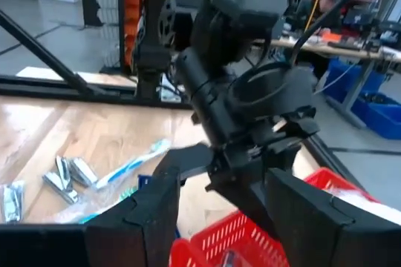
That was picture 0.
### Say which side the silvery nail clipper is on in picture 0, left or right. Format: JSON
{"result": "left"}

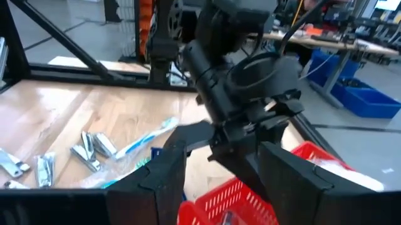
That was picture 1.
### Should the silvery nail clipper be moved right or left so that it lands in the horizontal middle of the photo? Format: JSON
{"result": "right"}

